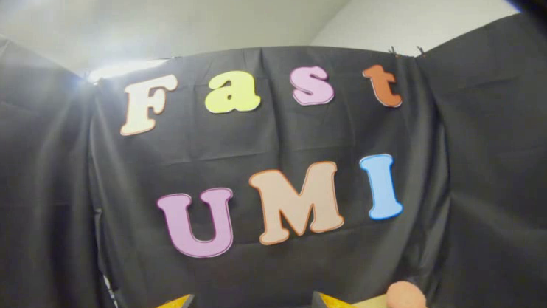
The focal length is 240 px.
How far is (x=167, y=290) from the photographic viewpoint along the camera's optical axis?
770 mm

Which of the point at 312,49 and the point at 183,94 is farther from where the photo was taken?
the point at 312,49

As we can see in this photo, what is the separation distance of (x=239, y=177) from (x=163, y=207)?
1.115 feet

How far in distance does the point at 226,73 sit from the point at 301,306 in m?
1.233

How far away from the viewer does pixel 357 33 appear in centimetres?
158.8

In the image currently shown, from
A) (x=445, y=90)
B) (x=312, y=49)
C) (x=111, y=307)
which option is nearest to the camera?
(x=111, y=307)

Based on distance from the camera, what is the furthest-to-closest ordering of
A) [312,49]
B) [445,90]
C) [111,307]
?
[312,49], [445,90], [111,307]

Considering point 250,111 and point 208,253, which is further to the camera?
point 250,111

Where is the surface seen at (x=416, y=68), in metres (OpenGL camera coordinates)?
(0.816, 0.619, -1.143)

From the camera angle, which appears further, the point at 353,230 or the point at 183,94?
the point at 183,94

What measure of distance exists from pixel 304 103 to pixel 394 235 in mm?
767

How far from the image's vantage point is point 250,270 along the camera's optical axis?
2.723 feet

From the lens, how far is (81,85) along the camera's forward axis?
35.37 inches

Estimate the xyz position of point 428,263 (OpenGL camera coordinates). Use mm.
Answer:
(706, -501, -804)

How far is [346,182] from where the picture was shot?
3.174ft

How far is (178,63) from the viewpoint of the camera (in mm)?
1100

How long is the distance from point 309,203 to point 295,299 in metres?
0.460

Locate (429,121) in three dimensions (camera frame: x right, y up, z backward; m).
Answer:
(0.760, 0.228, -1.012)

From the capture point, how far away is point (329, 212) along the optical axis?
92.2 cm

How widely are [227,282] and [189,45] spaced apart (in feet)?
5.836

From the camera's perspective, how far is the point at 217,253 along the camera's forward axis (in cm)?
84.2

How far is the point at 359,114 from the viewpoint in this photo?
1.072 meters

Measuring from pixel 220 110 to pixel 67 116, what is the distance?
70.7cm
